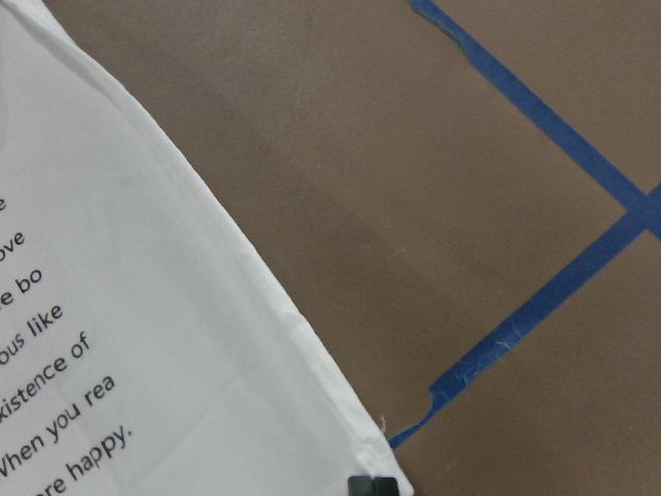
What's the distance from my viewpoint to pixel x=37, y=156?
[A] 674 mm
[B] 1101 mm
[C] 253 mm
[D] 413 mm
[C]

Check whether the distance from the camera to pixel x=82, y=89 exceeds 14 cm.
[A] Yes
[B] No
[A]

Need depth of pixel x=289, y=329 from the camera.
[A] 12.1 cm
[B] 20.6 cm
[B]

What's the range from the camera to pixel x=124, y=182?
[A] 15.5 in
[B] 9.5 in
[B]

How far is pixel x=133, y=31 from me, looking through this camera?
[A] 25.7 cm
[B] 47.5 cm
[A]

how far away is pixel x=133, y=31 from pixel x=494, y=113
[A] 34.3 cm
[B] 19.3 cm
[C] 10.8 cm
[B]

